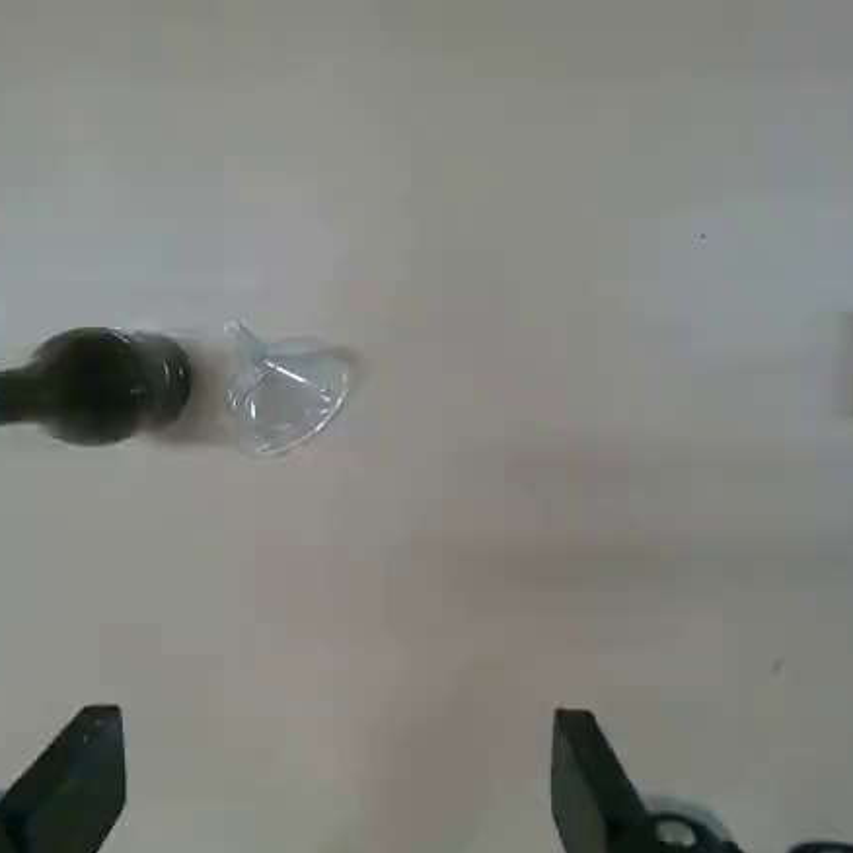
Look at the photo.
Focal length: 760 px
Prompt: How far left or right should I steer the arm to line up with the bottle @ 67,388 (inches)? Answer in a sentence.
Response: The side-to-side move that centers the gripper on the bottle @ 67,388 is 7.7 in to the left.

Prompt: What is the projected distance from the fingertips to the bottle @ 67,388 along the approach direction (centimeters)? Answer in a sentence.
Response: In the gripper's forward direction, the gap from the tips to the bottle @ 67,388 measures 32.4 cm.

